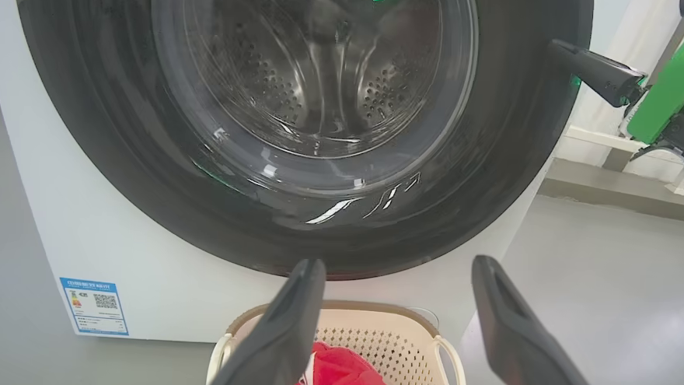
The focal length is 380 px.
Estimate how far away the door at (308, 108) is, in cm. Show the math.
Physical span ≈ 47.5 cm
Endpoints: (55, 108), (571, 108)
Span in the image = 571 - 55 = 516 px
Distance from the camera = focal length * physical span / span in the image = 380 * 47.5 / 516 = 35.0 cm
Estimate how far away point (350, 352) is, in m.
0.504
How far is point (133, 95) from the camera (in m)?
0.337
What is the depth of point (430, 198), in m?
0.428
